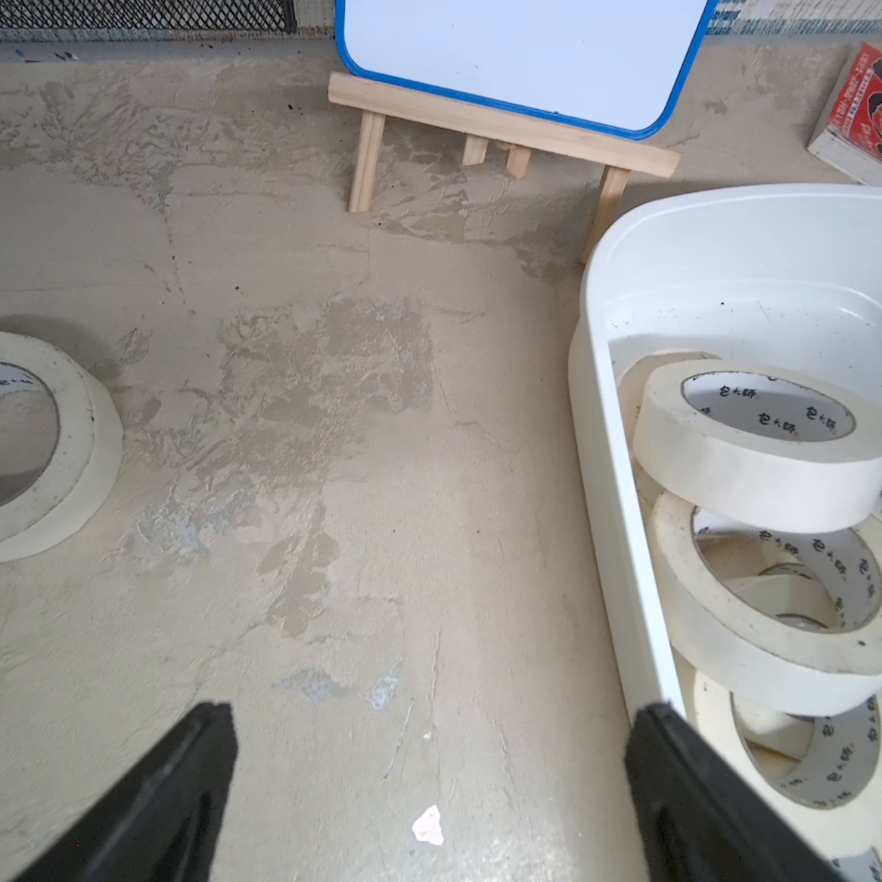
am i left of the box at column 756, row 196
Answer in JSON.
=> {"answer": true}
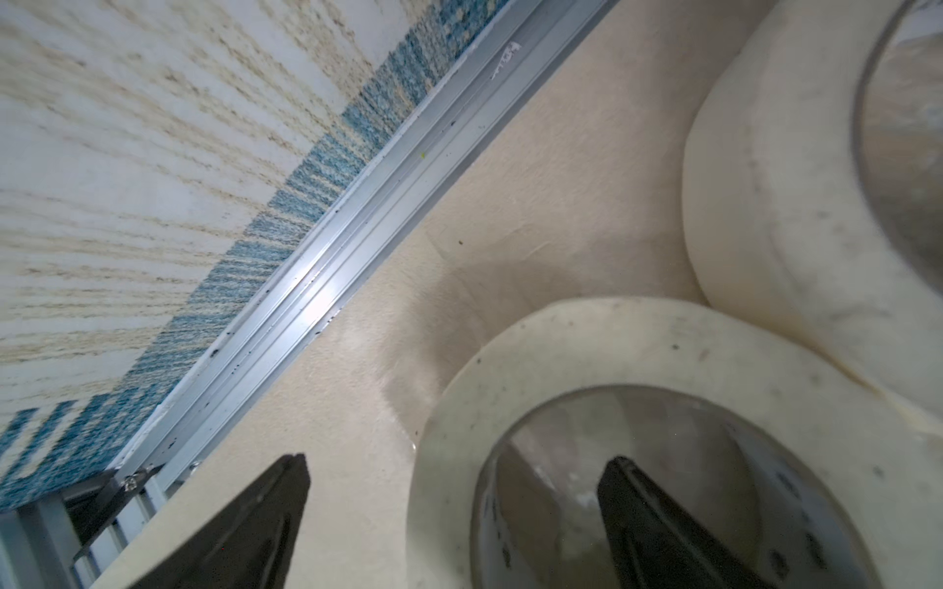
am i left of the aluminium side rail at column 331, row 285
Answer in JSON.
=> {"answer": false}
